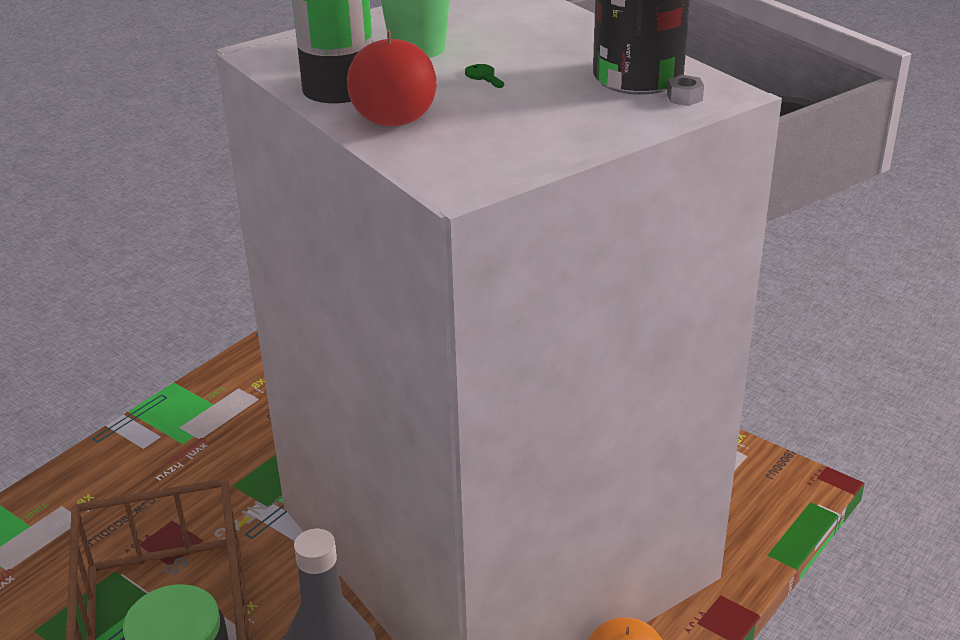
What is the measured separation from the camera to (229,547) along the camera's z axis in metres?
1.21

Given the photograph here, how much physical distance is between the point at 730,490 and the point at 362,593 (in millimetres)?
383

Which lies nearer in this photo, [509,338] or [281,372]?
[509,338]

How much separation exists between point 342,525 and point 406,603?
119mm

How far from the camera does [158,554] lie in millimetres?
1320

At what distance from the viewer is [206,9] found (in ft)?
16.47

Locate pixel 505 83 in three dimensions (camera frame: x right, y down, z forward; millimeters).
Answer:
(21, -193, 1015)

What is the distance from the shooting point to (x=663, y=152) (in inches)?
36.55

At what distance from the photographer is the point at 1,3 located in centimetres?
512.6

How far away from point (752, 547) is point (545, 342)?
49.6cm

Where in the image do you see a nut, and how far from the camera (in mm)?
(685, 90), 967 mm

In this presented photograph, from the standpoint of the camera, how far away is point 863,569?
2.44 m

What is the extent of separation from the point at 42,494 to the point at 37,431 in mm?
1525

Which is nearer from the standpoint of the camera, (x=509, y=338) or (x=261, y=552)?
(x=509, y=338)

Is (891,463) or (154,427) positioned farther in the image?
(891,463)

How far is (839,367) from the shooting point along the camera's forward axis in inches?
117.43

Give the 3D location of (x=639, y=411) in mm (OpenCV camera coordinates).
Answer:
(137, 78, 1065)

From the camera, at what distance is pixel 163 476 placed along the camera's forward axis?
143.5 centimetres
